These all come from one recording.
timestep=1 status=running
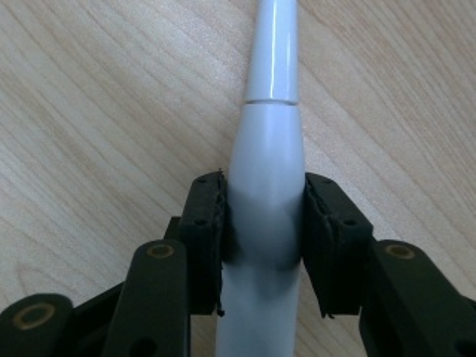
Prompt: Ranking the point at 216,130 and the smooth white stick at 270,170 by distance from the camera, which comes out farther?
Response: point at 216,130

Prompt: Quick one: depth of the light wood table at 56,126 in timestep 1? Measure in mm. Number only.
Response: 103

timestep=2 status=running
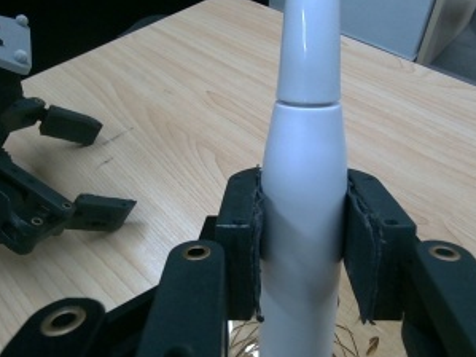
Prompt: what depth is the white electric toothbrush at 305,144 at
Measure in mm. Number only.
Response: 84

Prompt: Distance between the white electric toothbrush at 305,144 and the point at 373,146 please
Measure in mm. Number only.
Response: 220

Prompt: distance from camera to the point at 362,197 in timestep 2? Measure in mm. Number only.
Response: 85

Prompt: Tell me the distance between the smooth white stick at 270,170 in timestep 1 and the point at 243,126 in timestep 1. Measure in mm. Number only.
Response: 14

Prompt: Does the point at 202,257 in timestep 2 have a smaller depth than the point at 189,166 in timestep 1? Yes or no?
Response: Yes.

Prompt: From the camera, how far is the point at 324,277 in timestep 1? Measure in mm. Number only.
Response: 76

